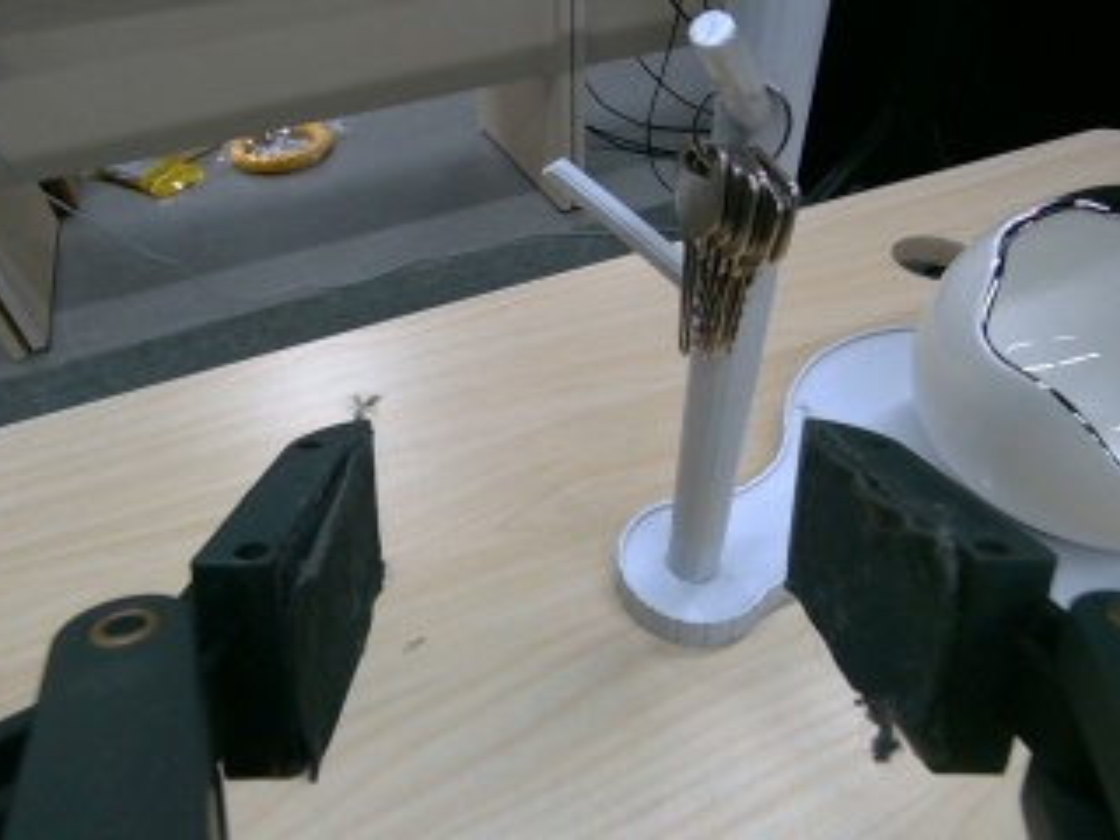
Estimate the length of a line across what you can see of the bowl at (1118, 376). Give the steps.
Real span ≈ 11.8 cm
Edge pixels: (1092, 201), (1092, 544)
Apparent span = 544 − 201 = 343 px
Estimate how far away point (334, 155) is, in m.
1.984
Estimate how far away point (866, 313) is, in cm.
41.4
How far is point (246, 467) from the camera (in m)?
0.353
